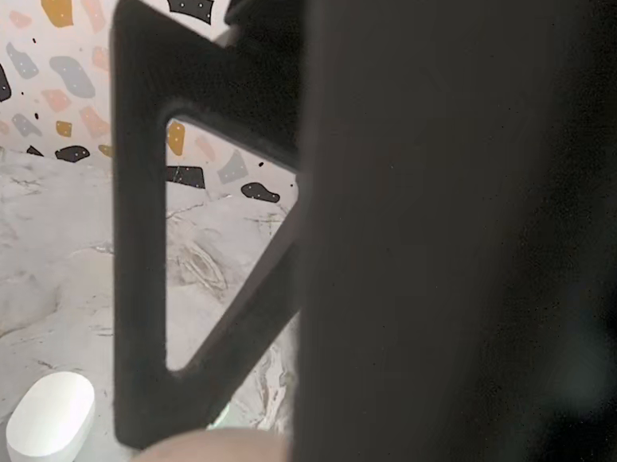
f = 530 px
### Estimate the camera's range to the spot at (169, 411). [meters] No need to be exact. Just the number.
0.10

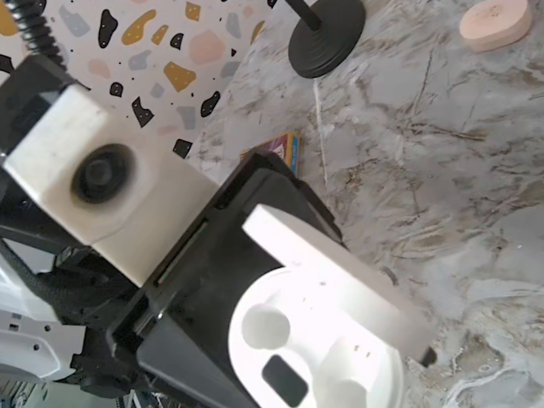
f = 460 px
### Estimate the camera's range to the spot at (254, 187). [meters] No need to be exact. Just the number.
0.18

